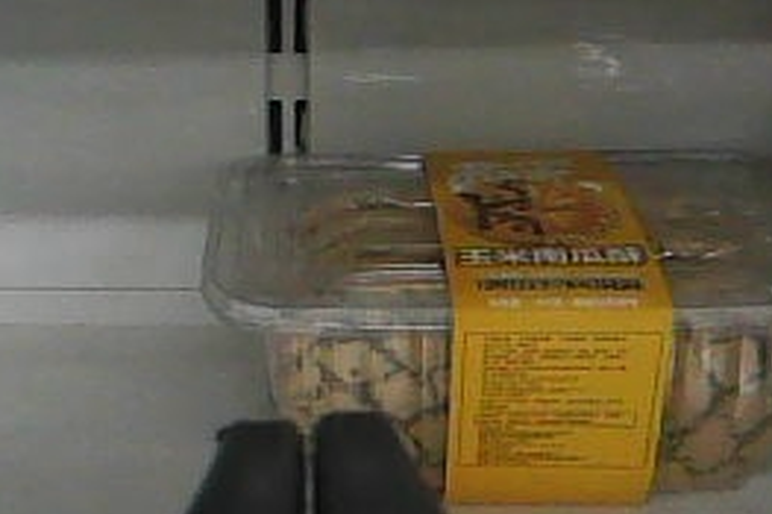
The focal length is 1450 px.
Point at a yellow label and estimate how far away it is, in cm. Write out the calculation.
Position in the image: (553, 265)
Edges: (452, 332), (671, 319)
Size in the image = √((671 − 452)² + (332 − 319)²) = 219 px
Actual size ≈ 7.1 cm
Depth = focal length × actual size / size in the image = 1450 × 7.1 / 219 = 47.0 cm
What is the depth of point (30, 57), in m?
0.622
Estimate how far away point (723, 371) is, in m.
0.495
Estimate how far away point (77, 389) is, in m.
0.618
